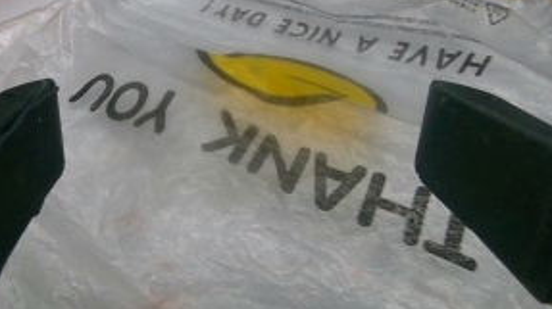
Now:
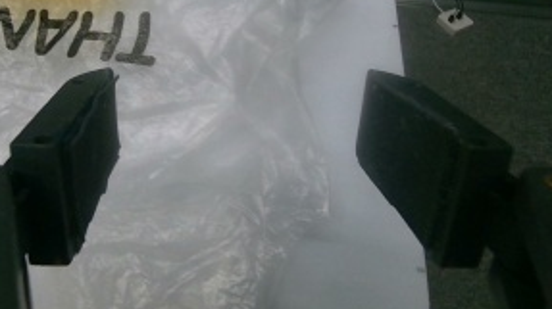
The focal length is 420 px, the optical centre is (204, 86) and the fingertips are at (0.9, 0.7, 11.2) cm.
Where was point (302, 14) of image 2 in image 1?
out of view
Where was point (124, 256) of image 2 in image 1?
out of view
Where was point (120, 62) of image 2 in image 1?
[430, 253]
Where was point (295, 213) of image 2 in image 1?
out of view
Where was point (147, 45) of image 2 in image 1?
[462, 241]
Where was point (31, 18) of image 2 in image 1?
[304, 158]
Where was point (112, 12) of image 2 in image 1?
[412, 183]
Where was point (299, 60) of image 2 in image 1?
out of view
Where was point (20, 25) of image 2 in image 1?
[291, 163]
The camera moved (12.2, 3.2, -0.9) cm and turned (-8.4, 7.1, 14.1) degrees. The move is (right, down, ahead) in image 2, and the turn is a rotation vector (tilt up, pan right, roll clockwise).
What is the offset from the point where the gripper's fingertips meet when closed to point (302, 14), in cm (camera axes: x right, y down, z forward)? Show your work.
Same point in image 1: out of view, so can't triangulate
Depth: about 22.6 cm
Right of the camera = (x - centre x) * depth / focal length = (302 - 204) * 22.6 / 420 = 5.3 cm
Down from the camera = (y - centre y) * depth / focal length = (14 - 86) * 22.6 / 420 = -3.9 cm
Offset = (right, down, depth) - fingertips = (5.3, -3.9, 22.6) - (0.9, 0.7, 11.2) = (4.4, -4.6, 11.4) cm
Between the fingers? no
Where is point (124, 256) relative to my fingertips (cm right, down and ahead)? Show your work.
Same point in image 1: out of view, so can't triangulate
Depth: about 15.0 cm
Right of the camera = (x - centre x) * depth / focal length = (124 - 204) * 15.0 / 420 = -2.9 cm
Down from the camera = (y - centre y) * depth / focal length = (256 - 86) * 15.0 / 420 = 6.1 cm
Offset = (right, down, depth) - fingertips = (-2.9, 6.1, 15.0) - (0.9, 0.7, 11.2) = (-3.8, 5.4, 3.8) cm
Between the fingers? no
